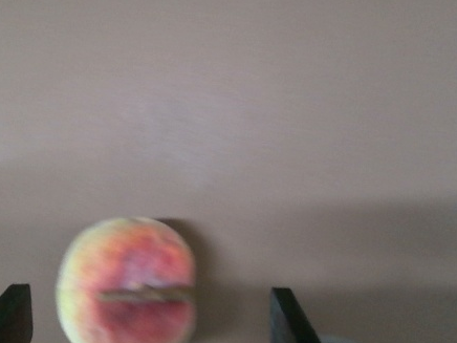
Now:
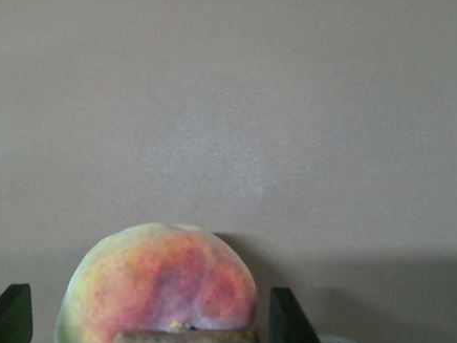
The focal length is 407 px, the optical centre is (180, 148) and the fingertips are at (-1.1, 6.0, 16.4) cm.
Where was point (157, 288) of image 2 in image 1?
[123, 264]
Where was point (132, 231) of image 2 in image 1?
[105, 224]
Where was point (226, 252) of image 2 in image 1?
[172, 236]
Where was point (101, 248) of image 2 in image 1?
[83, 237]
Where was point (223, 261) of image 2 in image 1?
[169, 243]
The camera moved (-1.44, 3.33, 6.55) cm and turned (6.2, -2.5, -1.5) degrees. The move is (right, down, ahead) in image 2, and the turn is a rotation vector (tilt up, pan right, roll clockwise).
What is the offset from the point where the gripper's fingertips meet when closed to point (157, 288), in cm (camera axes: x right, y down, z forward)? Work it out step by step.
In image 1: (123, 264)
Lens distortion: small
Without the rotation = (123, 264) rotated by (-6.2, 2.5, 1.5) degrees = (136, 311)
Shift in y = 311 - 288 = 23 px
Pixels from centre = 311 - 148 = 163 px
Depth = (focal length × move down - pixels from centre × move ahead) / shift = (407 × 3.33 - 163 × 6.55) / 23 = (1355.31 - 1067.65) / 23 = 287.66 / 23 = 12.5 cm
Right of the camera = (x - centre x) × depth / focal length = (157 - 180) × 12.5 / 407 = -0.7 cm
Down from the camera = (y - centre y) × depth / focal length = (288 - 148) × 12.5 / 407 = 4.3 cm
From the fingertips = (right, down, depth) - fingertips = (-0.7, 4.3, 12.5) - (-1.1, 6.0, 16.4) = (0.4, -1.7, -3.9) cm
Between the fingers? no
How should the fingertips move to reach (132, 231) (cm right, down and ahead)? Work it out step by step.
In image 1: (105, 224)
Lens distortion: small
Without the rotation = (105, 224) rotated by (-6.2, 2.5, 1.5) degrees = (119, 268)
Shift in y = 268 - 231 = 37 px
Pixels from centre = 268 - 148 = 120 px
Depth = (focal length × move down - pixels from centre × move ahead) / shift = (407 × 3.33 - 120 × 6.55) / 37 = (1355.31 - 786) / 37 = 569.31 / 37 = 15.4 cm
Right of the camera = (x - centre x) × depth / focal length = (132 - 180) × 15.4 / 407 = -1.8 cm
Down from the camera = (y - centre y) × depth / focal length = (231 - 148) × 15.4 / 407 = 3.1 cm
From the fingertips = (right, down, depth) - fingertips = (-1.8, 3.1, 15.4) - (-1.1, 6.0, 16.4) = (-0.7, -2.9, -1.0) cm
Between the fingers? no
